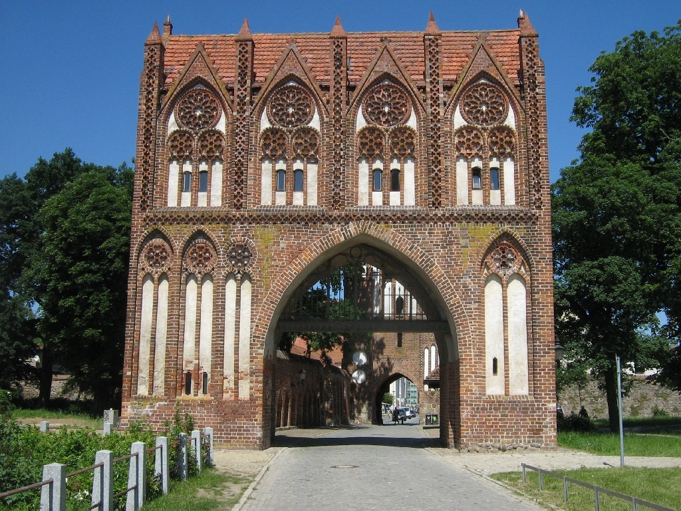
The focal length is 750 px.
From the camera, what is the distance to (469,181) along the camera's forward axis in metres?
21.2

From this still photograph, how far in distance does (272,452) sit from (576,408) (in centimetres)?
2592

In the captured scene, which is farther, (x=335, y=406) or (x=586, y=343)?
(x=335, y=406)

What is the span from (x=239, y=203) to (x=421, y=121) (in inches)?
226

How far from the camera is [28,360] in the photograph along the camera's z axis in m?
37.2

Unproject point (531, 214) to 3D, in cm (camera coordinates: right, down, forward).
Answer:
(529, -113, 2069)

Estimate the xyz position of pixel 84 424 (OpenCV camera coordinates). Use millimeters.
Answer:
(-9150, 6017, 26609)

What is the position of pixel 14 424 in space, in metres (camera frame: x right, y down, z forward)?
(-5.79, 3.01, 13.27)

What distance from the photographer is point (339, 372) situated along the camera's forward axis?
146ft

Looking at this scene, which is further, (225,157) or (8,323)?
(8,323)

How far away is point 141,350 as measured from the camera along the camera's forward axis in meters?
20.7

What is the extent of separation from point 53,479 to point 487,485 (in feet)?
27.0

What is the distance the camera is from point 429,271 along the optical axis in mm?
20547

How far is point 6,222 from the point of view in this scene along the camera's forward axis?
118 feet

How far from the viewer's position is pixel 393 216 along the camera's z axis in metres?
20.9

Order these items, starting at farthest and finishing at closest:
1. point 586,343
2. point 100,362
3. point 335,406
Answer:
point 335,406
point 100,362
point 586,343

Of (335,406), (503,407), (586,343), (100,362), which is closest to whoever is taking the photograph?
(503,407)

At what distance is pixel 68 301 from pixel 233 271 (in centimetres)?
1071

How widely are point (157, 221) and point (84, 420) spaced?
11.0 metres

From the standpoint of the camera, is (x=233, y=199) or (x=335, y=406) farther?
(x=335, y=406)

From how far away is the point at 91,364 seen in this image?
2927 cm

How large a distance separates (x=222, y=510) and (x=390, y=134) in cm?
1323

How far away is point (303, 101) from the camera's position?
21.8 m
